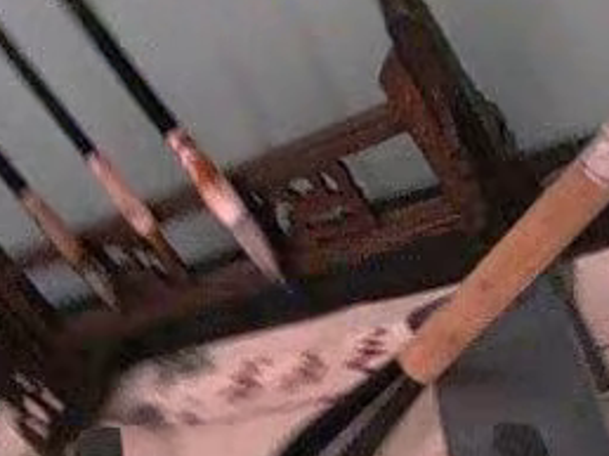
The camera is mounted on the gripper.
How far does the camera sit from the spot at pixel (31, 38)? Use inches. 20.1 inches
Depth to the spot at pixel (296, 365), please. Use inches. 17.2 inches
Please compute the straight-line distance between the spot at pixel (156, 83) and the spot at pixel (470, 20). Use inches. 7.0 inches
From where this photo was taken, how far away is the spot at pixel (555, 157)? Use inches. 17.9 inches
